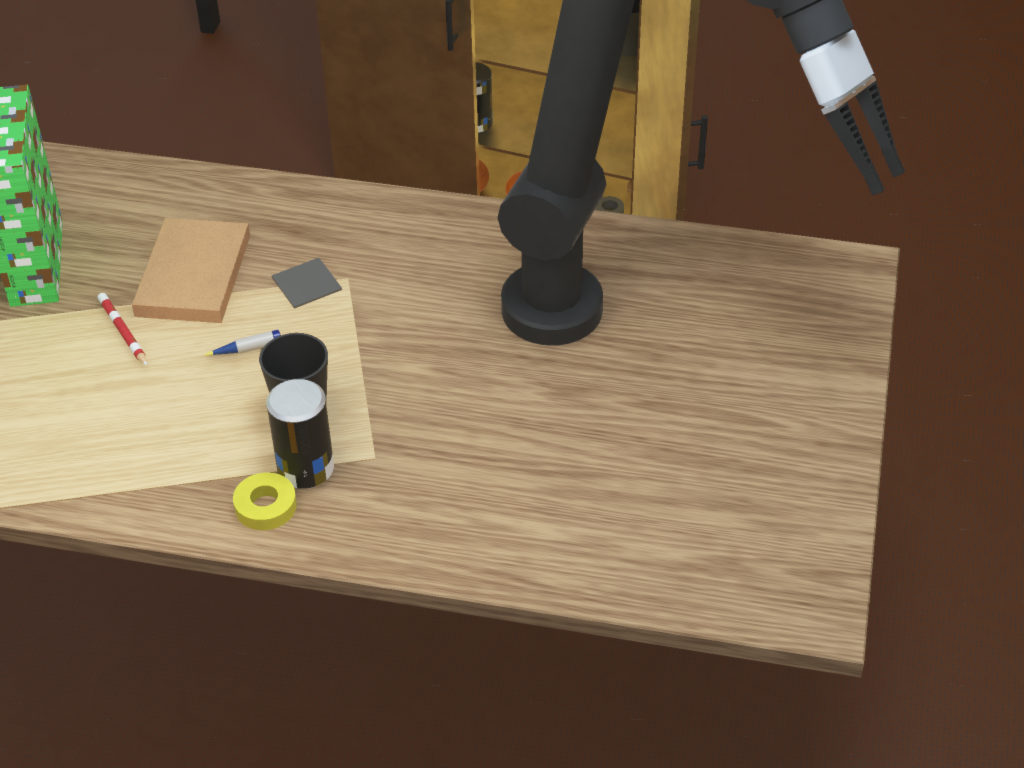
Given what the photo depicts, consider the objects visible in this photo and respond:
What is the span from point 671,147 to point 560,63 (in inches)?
39.48

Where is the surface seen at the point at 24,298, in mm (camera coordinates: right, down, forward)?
(-622, -109, 2291)

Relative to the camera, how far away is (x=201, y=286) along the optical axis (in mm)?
2284

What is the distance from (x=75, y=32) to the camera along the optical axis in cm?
399.5

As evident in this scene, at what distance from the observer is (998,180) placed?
359.7 cm

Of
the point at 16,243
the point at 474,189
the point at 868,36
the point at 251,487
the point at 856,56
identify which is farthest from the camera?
the point at 868,36

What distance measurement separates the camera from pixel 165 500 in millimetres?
2069

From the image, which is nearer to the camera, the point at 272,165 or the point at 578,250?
the point at 578,250

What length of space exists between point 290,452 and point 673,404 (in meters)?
0.468

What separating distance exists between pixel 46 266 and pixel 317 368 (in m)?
0.403

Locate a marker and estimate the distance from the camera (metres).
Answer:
(122, 327), 2.250 metres

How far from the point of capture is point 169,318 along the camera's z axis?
227.3 cm

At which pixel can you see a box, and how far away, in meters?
(191, 270), 2.305 meters

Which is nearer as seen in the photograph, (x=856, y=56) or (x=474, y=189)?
(x=856, y=56)

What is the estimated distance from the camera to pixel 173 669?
2.800 metres

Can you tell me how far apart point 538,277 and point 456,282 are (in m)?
0.165

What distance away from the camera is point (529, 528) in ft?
6.671

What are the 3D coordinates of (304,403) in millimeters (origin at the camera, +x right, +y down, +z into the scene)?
(-231, 22, 2003)

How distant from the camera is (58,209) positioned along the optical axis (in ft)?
7.836
